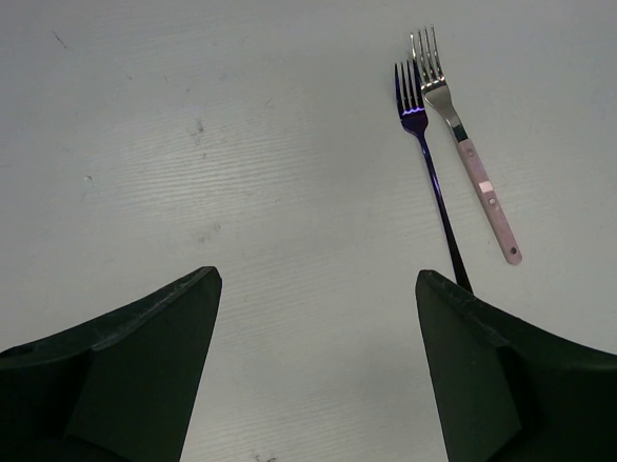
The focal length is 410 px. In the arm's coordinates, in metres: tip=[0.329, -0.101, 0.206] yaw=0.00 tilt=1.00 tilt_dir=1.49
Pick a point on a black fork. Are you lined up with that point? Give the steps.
Black fork: pixel (407, 81)
Spot straight below the gripper: (297, 278)
Error right in the image ≈ 0.092 m
Error up in the image ≈ 0.167 m
Image right, in the arm's axes = (cos(yaw), sin(yaw)) = (cos(0.00), sin(0.00)) = (1.000, 0.000)
Image up, in the arm's axes = (-sin(yaw), cos(yaw)) = (0.000, 1.000)
Move = error right * image right + error up * image up = 0.092 * (1.000, 0.000) + 0.167 * (0.000, 1.000) = (0.092, 0.167) m
New position = tip + move = (0.329, -0.101) + (0.092, 0.167) = (0.421, 0.066) m
Length of the move = sqrt(0.092^2 + 0.167^2) = 0.191 m
Lined up (within 0.02 m)? 0.191 >= 0.02, so no
